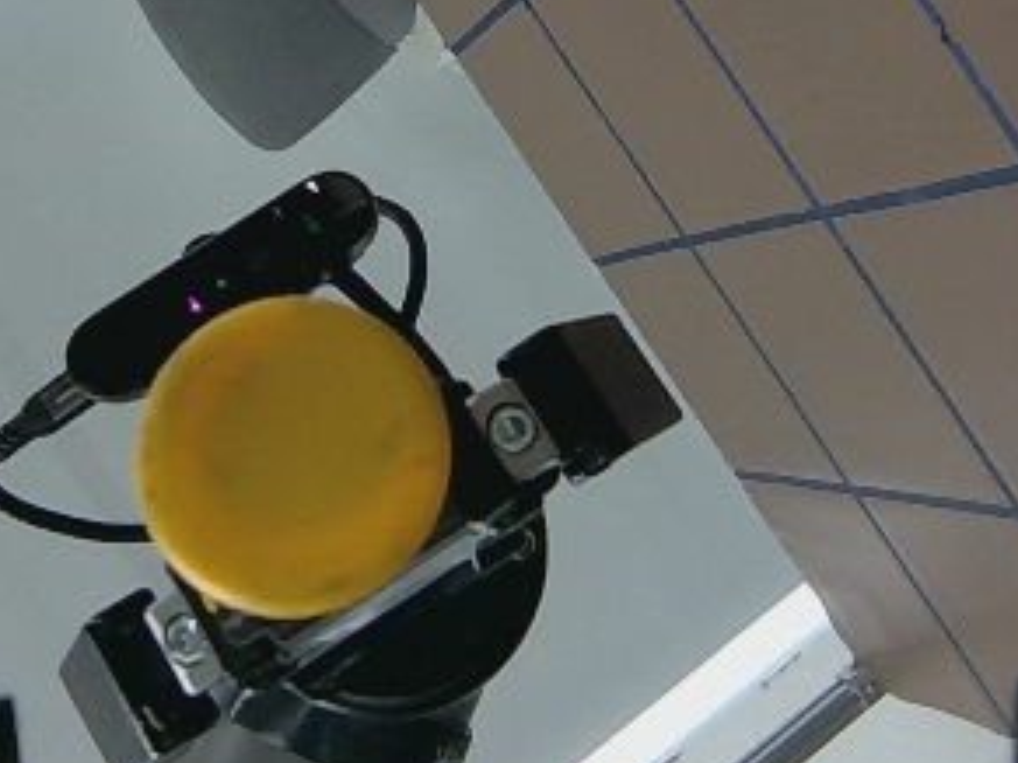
The real-world width of the yellow button is close to four centimetres.
The depth of the yellow button is twenty-three centimetres.
